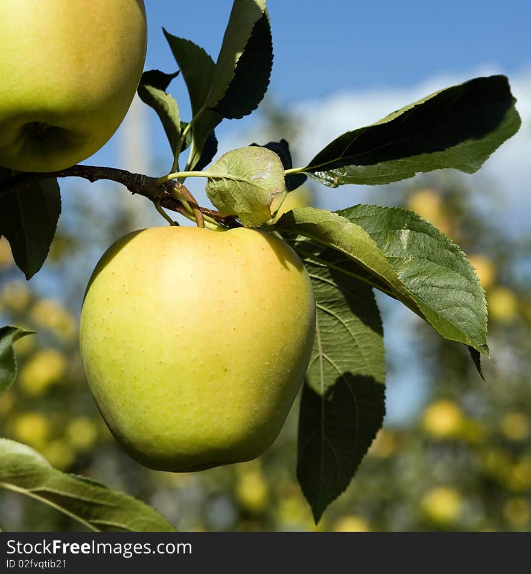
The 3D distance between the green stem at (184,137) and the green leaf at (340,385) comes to 0.100 m.
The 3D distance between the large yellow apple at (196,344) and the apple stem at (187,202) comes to 0.051 m.
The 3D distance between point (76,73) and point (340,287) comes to 0.122 m.
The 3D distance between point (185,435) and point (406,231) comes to 0.089 m.
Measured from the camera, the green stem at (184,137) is 0.374 m away.
